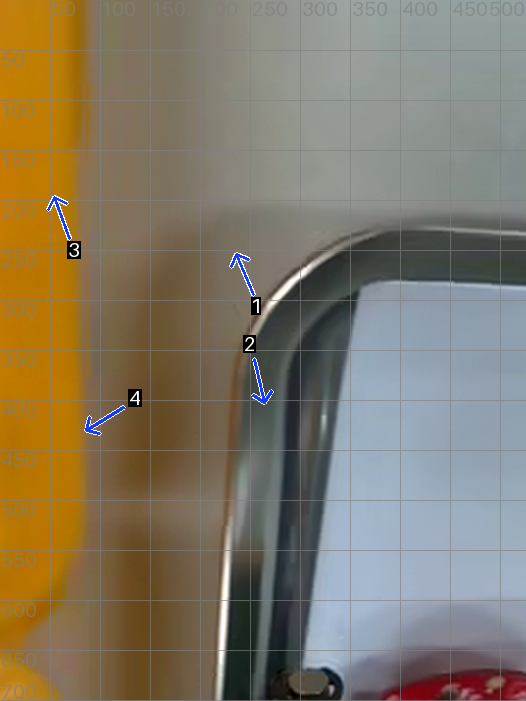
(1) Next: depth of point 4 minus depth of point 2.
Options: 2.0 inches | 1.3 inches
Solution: 1.3 inches
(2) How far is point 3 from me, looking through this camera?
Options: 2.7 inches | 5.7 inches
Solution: 5.7 inches
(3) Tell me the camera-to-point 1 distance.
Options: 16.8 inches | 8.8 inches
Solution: 8.8 inches
